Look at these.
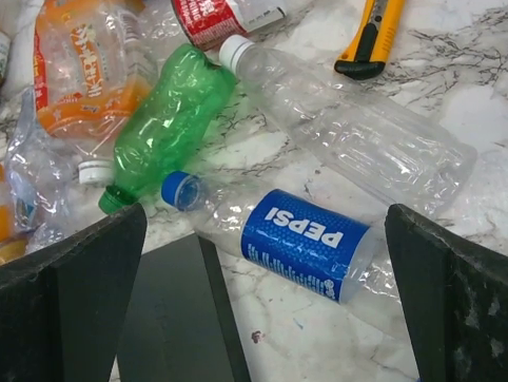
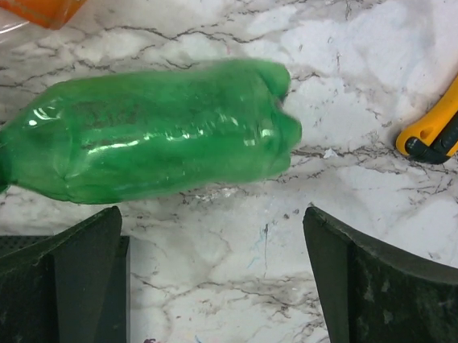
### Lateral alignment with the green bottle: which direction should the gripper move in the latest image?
left

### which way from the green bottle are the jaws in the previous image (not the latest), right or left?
right

